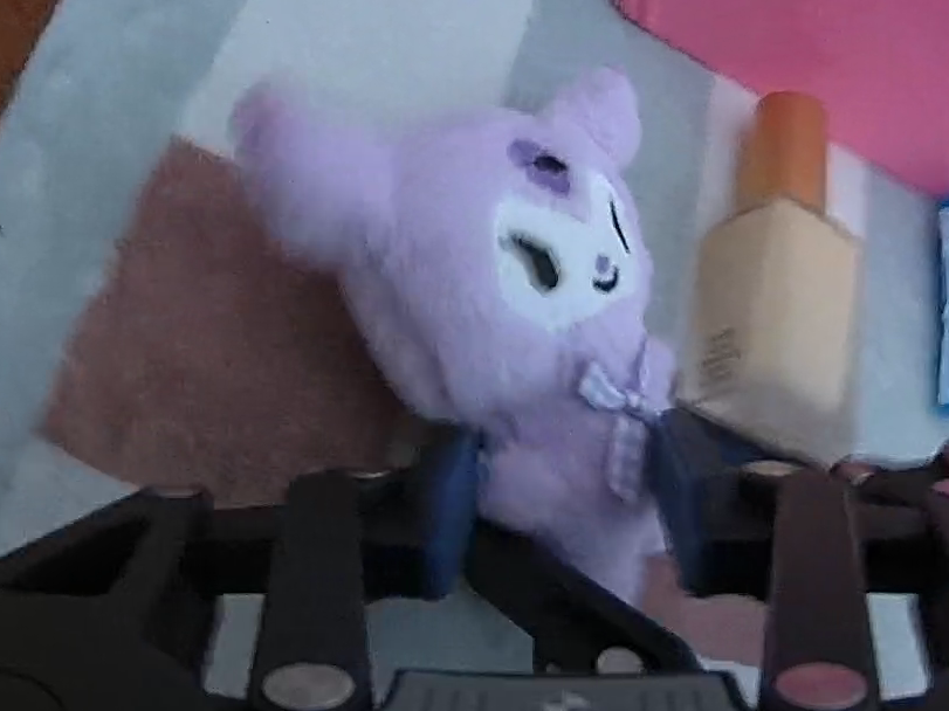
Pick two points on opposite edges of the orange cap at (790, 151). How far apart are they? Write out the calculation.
Real size ≈ 2.5 cm
Edge pixels: (741, 150), (826, 153)
Size in the image = √((826 - 741)² + (153 - 150)²) = 85 px
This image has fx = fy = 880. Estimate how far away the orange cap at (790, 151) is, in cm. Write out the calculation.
Depth = focal length × real size / size in the image = 880 × 2.5 / 85 = 25.9 cm
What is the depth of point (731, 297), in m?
0.21
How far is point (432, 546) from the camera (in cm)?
9.6
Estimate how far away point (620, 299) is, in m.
0.15
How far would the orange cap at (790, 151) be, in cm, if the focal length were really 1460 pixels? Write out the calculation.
Depth = focal length × real size / size in the image = 1460 × 2.5 / 85 = 42.9 cm
